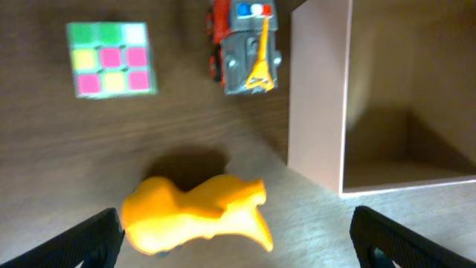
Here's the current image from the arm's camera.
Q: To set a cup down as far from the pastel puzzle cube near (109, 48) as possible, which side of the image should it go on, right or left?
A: Right.
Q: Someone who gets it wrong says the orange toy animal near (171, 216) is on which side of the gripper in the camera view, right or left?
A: Right.
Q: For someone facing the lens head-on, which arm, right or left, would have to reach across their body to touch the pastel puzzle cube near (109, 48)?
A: Left.
